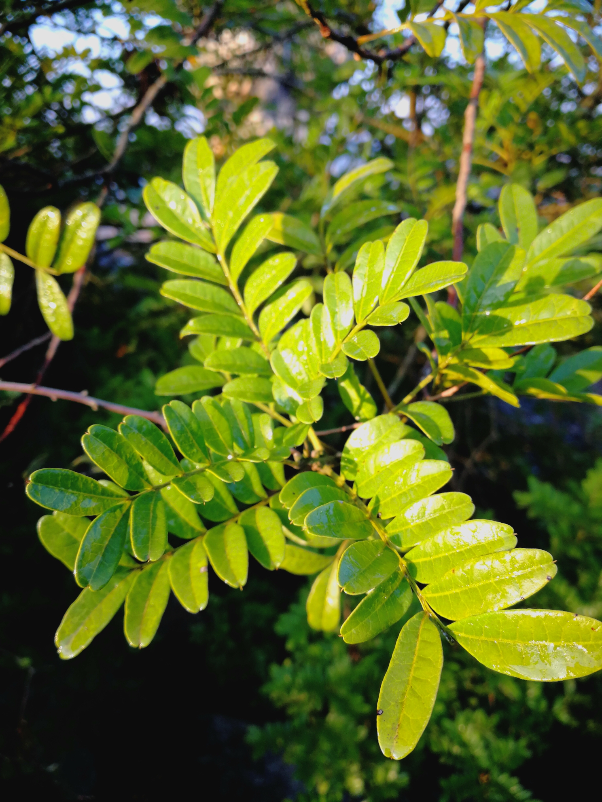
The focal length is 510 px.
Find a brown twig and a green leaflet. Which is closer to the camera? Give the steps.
Brown twig: at (465, 163), depth ≈ 20.3 cm
Green leaflet: at (408, 686), depth ≈ 9.8 cm
Depths: 9.8 < 20.3
Answer: green leaflet
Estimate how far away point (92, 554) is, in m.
0.111
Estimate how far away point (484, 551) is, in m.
0.103
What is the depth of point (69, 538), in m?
0.138
